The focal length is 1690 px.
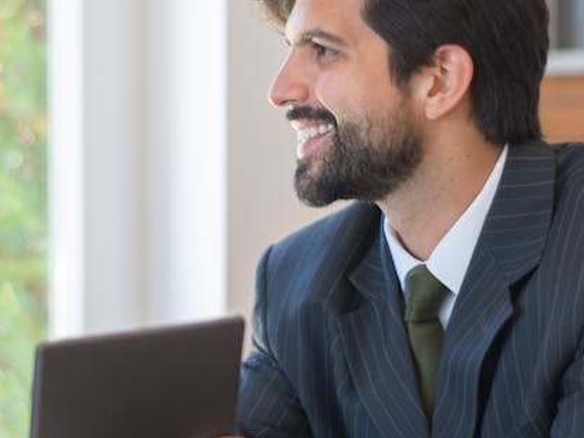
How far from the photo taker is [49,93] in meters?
3.09

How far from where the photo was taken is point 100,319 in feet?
10.0

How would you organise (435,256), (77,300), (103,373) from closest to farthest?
(103,373)
(435,256)
(77,300)

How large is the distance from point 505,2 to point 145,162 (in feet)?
3.94

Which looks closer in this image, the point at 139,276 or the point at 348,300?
the point at 348,300

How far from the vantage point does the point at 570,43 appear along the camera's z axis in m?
3.82

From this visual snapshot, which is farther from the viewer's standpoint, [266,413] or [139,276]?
[139,276]

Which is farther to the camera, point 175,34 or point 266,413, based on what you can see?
point 175,34

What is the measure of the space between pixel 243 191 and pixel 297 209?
12cm

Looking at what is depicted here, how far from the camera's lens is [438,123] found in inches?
80.0

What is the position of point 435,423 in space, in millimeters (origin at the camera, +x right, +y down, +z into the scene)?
(155, 222, 1846)

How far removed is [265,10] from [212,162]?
29.0 inches

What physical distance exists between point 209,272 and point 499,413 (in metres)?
1.24

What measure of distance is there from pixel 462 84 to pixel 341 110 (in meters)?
0.15

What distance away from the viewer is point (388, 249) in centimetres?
203

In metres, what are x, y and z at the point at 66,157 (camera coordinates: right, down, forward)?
(-0.41, -0.11, 3.07)

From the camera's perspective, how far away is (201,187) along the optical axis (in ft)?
9.88

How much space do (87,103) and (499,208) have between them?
1.33m

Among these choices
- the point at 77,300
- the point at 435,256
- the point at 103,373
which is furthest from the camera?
the point at 77,300

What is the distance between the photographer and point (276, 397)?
2.03m

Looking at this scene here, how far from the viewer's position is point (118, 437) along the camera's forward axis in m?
1.27

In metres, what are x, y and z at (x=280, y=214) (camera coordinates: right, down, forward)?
(-0.02, -0.01, 3.01)

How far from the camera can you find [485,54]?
204cm
